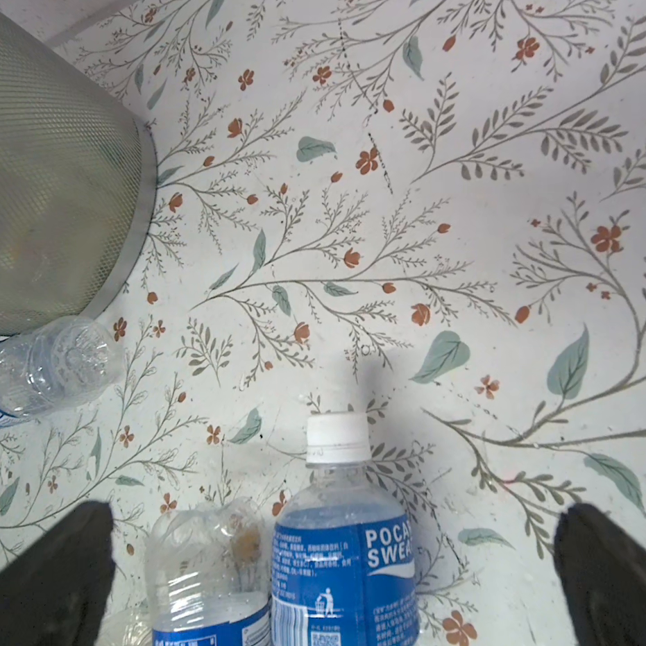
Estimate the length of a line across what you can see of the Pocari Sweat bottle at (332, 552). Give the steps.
Actual span: about 6.1 cm
Endpoints: (272, 553), (413, 552)
Span in pixels = sqrt((413 - 272)^2 + (553 - 552)^2) = 141 px
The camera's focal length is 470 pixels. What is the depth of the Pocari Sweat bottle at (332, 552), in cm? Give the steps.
Distance = focal length * actual span / span in pixels = 470 * 6.1 / 141 = 20.3 cm
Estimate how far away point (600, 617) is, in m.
0.083
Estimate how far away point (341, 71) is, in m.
0.333
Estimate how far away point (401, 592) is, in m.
0.193
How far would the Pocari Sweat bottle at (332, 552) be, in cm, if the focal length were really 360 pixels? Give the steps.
Distance = focal length * actual span / span in pixels = 360 * 6.1 / 141 = 15.6 cm
